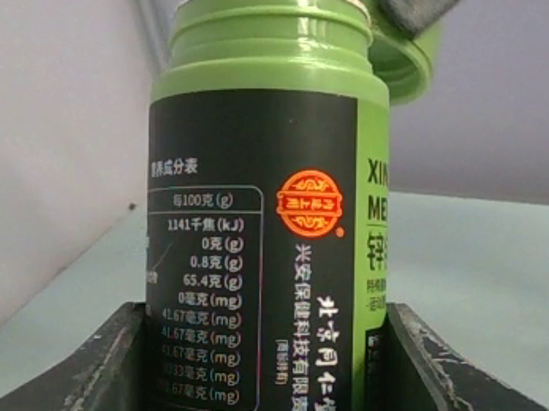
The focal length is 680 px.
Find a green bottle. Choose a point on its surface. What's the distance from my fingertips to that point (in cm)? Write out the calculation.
Where the fingertips would meet: pixel (274, 322), depth ≈ 14.9 cm
Green bottle: pixel (269, 95), depth ≈ 11.8 cm
Forward = object depth - fingertip depth = 11.8 - 14.9 = -3.1 cm
Right of the fingertips ≈ 0.0 cm
Down from the fingertips ≈ -4.3 cm
Distance = sqrt(forward^2 + right^2 + down^2) = sqrt((-3.1)^2 + 0.0^2 + (-4.3)^2) = 5.3 cm
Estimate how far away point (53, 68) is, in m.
0.805
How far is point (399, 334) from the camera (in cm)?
12.6
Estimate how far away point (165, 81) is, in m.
0.128
